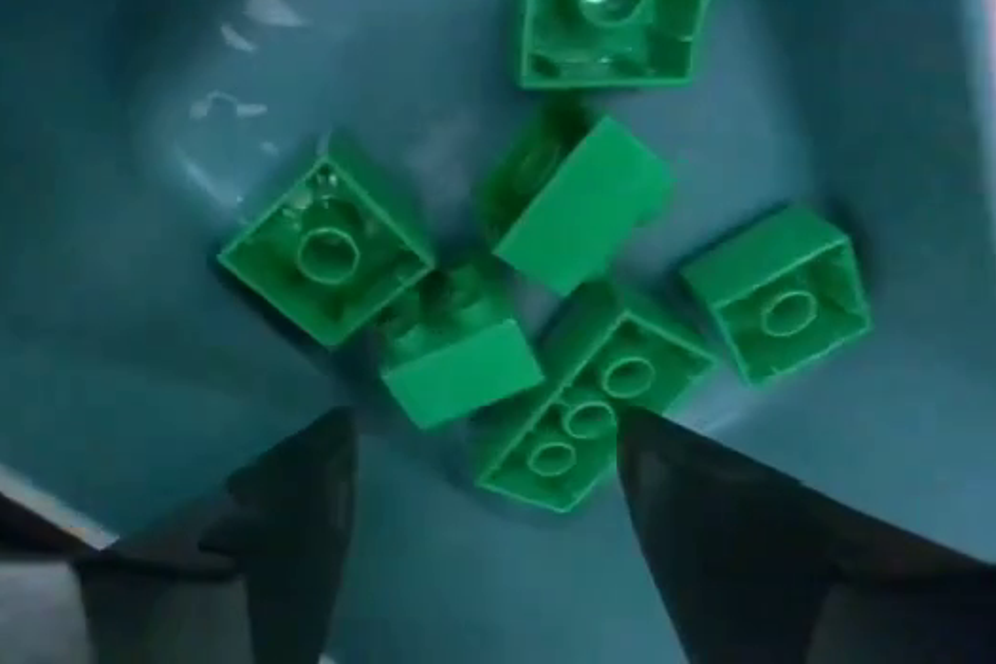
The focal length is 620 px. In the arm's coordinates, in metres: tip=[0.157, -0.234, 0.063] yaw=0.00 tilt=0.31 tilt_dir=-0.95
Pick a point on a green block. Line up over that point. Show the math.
Green block: at (774, 281)
Where the gripper would land: (433, 303)
Offset right in the image ~ 0.088 m
Offset up in the image ~ -0.001 m
Image right, in the arm's axes = (cos(yaw), sin(yaw)) = (cos(0.00), sin(0.00)) = (1.000, 0.000)
Image up, in the arm's axes = (-sin(yaw), cos(yaw)) = (0.000, 1.000)
Move = offset right * image right + offset up * image up = 0.088 * (1.000, 0.000) + (-0.001) * (0.000, 1.000) = (0.088, -0.001) m
New position = tip + move = (0.157, -0.234) + (0.088, -0.001) = (0.245, -0.235) m
Length of the move = sqrt(0.088**2 + (-0.001)**2) = 0.088 m
Lined up already (within 0.02 m)? 0.088 >= 0.02, so no
